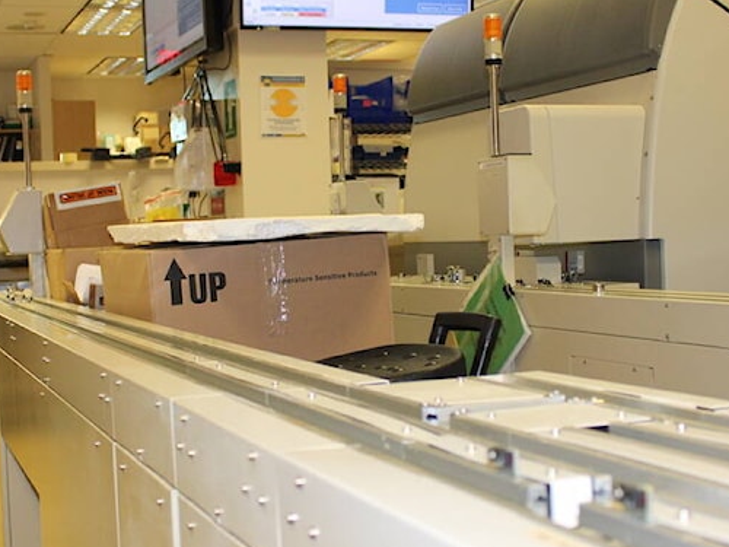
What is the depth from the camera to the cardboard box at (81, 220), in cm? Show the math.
Opposite edges: (44, 216), (128, 216)
True size parallel to the image plane ≈ 22.0 cm
Apparent size = 128 − 44 = 84 px
Focal length ≈ 1160 px
Depth = focal length × true size / apparent size = 1160 × 22.0 / 84 = 303.8 cm
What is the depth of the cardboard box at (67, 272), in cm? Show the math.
Opposite edges: (45, 261), (100, 261)
True size parallel to the image plane ≈ 13.3 cm
Apparent size = 100 − 45 = 55 px
Depth = focal length × true size / apparent size = 1160 × 13.3 / 55 = 280.5 cm
